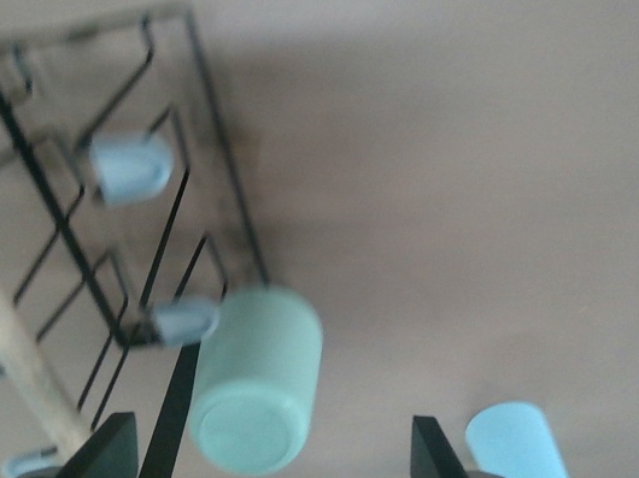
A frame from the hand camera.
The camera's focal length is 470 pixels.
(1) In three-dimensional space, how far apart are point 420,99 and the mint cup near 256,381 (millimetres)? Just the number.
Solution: 197
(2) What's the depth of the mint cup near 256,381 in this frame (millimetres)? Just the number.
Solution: 237
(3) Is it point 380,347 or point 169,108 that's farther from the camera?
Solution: point 380,347
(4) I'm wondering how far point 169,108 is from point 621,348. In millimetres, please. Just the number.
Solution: 410
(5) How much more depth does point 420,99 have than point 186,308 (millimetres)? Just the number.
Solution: 113
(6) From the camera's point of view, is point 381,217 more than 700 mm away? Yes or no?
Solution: No.
